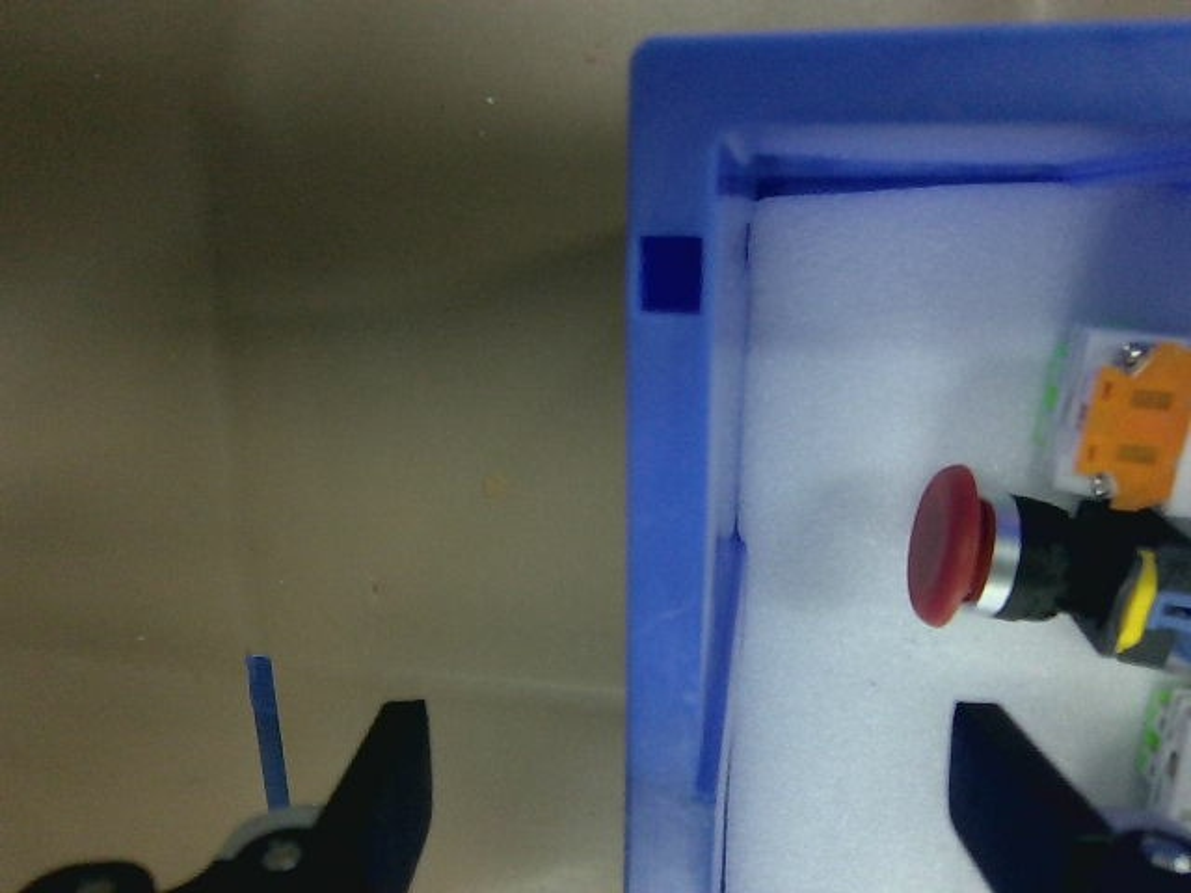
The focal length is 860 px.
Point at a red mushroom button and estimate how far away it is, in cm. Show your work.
Position in the image: (951, 542)
Opposite edges: (938, 626), (959, 466)
Size in pixels = √((959 − 938)² + (626 − 466)²) = 161 px
Actual size ≈ 3.7 cm
Distance = focal length × actual size / size in pixels = 860 × 3.7 / 161 = 19.8 cm
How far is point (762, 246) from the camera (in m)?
0.21
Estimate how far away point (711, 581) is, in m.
0.13
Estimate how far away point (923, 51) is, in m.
0.10
